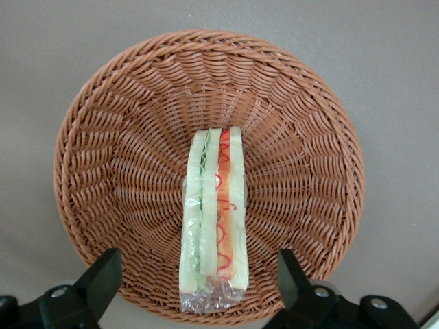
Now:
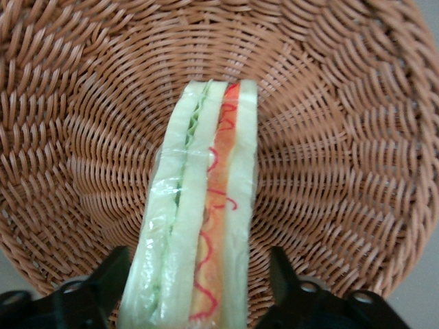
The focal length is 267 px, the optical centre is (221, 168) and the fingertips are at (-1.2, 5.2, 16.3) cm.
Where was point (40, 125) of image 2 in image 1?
[97, 168]
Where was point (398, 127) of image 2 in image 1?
[331, 148]
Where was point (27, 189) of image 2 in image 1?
[91, 213]
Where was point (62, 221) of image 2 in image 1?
[115, 234]
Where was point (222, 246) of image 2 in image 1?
[230, 230]
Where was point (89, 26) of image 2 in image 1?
[128, 103]
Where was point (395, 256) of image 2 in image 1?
[342, 230]
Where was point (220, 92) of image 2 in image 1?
[217, 136]
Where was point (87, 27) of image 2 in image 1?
[126, 104]
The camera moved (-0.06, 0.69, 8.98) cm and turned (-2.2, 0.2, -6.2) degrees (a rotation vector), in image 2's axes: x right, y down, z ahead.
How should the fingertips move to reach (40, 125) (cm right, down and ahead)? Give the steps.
Match in image 1: (97, 168)
Lens distortion: small
Corrected for the turn = (97, 168) rotated by (2.2, -0.2, 6.2) degrees = (97, 144)
Parallax in x = 97 - 40 = 57 px
Pixels from centre = 97 - 221 = -124 px
Depth = (focal length × move right - pixels from centre × move ahead) / parallax = (267 × (-0.06) - (-124) × 8.98) / 57 = (-16.02 - (-1113.52)) / 57 = 1097.5 / 57 = 19.3 cm
Right of the camera ≈ -13.2 cm
Down from the camera ≈ -3.1 cm
Offset = (right, down, depth) - fingertips = (-13.2, -3.1, 19.3) - (-1.2, 5.2, 16.3) = (-12.0, -8.3, 3.0) cm
Between the fingers? no
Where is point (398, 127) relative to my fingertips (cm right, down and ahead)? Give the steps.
Match in image 1: (331, 148)
Lens distortion: small
Corrected for the turn = (331, 148) rotated by (2.2, -0.2, 6.2) degrees = (332, 150)
Parallax in x = 332 - 398 = -66 px
Pixels from centre = 332 - 221 = 111 px
Depth = (focal length × move right - pixels from centre × move ahead) / parallax = (267 × (-0.06) - 111 × 8.98) / (-66) = (-16.02 - 996.78) / (-66) = -1012.8 / (-66) = 15.3 cm
Right of the camera ≈ 10.3 cm
Down from the camera ≈ -2.4 cm
Offset = (right, down, depth) - fingertips = (10.3, -2.4, 15.3) - (-1.2, 5.2, 16.3) = (11.5, -7.6, -1.0) cm
Between the fingers? no
